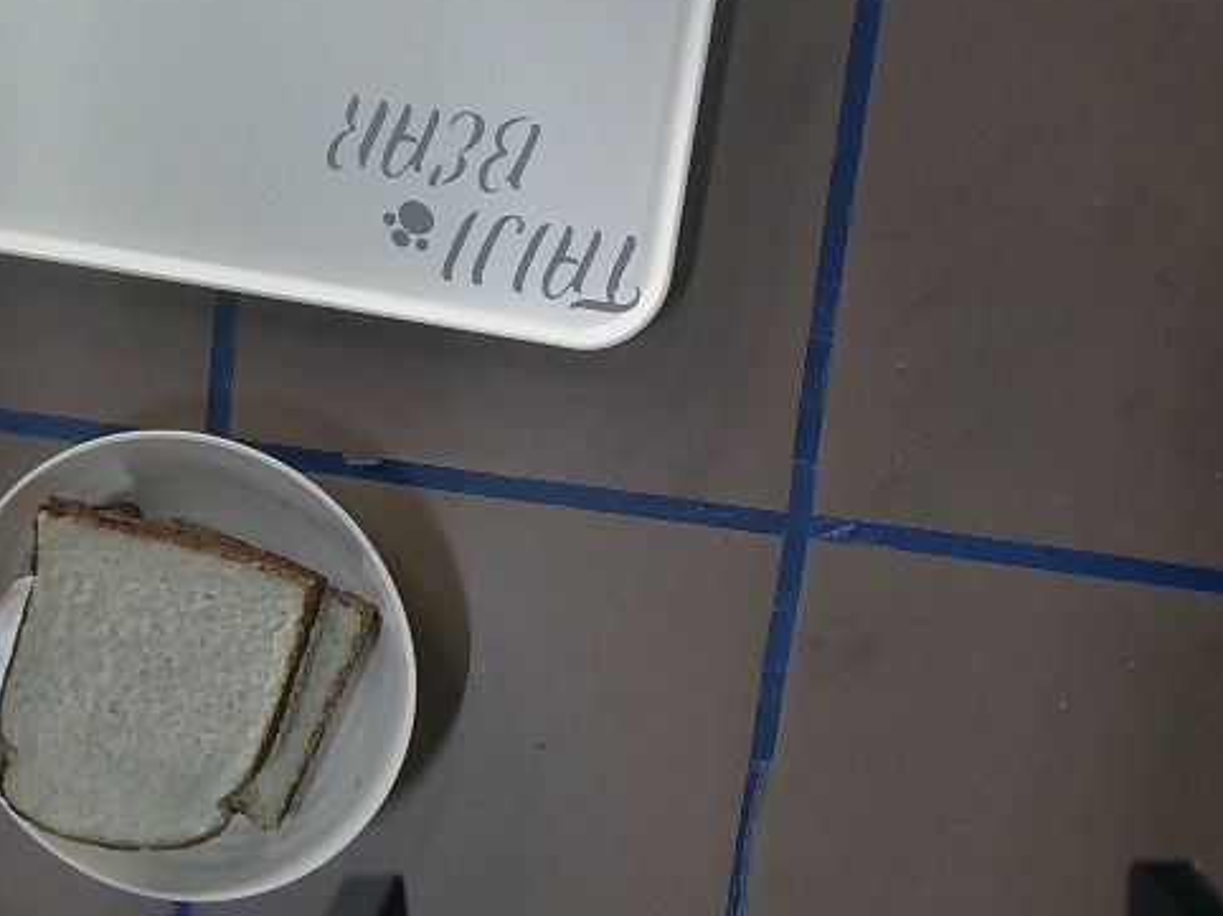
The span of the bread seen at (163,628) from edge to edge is 0.105 m.
